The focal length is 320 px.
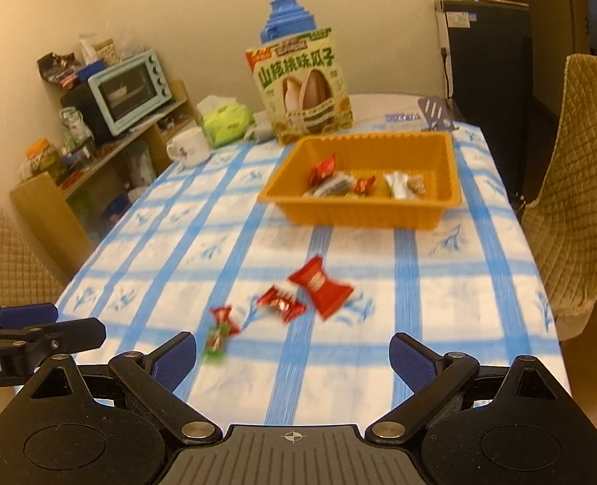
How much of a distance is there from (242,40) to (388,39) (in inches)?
24.84

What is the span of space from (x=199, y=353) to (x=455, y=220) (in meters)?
0.381

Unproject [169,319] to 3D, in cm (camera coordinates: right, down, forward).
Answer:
(-17.4, 10.3, 40.5)

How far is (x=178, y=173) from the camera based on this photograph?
79.4 centimetres

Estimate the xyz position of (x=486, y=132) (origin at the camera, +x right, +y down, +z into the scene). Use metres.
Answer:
(0.650, -0.386, 0.944)

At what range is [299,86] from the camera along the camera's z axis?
0.655 metres

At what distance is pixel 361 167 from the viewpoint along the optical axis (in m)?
0.568

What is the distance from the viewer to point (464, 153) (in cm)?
54.8

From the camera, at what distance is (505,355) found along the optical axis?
25.9cm

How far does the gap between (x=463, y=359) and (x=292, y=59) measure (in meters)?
0.683

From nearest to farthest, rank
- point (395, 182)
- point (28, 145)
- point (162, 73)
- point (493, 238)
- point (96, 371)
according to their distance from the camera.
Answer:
point (96, 371)
point (493, 238)
point (395, 182)
point (28, 145)
point (162, 73)

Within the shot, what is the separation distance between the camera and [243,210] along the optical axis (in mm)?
564

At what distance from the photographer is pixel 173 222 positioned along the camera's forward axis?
599 millimetres

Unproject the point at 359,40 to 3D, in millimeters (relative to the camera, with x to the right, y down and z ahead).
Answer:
(250, -827, 1129)

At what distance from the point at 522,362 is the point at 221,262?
1.429 feet

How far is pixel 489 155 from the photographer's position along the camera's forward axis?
0.564 meters

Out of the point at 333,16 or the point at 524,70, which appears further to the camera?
the point at 333,16

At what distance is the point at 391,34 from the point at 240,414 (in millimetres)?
1353

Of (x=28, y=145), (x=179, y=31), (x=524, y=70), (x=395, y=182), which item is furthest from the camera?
(x=179, y=31)

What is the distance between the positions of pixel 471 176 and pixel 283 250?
0.342 meters

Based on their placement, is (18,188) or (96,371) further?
(18,188)

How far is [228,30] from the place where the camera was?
3.977 ft
